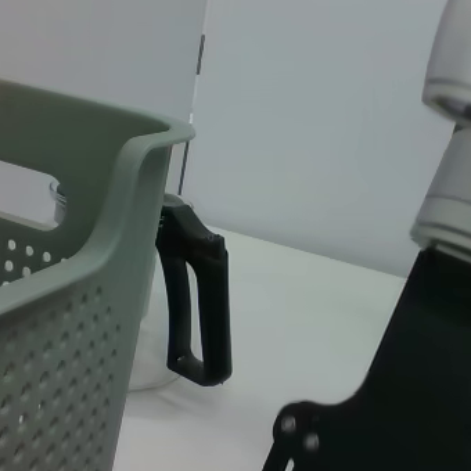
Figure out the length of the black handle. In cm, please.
10.6 centimetres
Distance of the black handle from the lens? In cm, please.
48.7 centimetres
